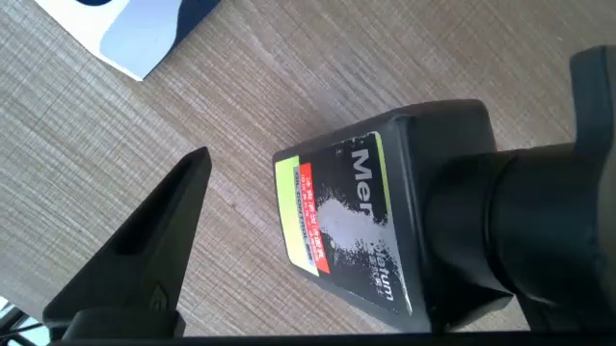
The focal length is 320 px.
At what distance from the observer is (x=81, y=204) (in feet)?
0.551

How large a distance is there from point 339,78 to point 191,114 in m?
0.083

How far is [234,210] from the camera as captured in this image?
0.578 ft

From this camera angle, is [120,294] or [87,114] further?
[87,114]

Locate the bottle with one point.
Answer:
[357,222]

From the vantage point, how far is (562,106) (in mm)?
186

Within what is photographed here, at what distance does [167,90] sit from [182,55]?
0.065 feet

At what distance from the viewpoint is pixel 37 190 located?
6.49 inches

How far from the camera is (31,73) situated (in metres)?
0.157

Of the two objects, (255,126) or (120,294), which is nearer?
(120,294)

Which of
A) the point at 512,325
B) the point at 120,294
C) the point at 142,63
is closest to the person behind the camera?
the point at 120,294

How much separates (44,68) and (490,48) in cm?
24.1

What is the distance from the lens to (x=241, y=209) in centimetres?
17.6

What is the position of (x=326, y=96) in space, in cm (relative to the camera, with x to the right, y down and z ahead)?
(1.0, -4.2, 17.3)

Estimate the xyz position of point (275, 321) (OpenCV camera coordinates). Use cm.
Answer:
(-2.0, 9.0, 18.8)

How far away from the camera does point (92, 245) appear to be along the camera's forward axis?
0.562 feet

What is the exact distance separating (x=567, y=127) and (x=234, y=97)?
199 mm

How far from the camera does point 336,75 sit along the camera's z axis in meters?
0.172
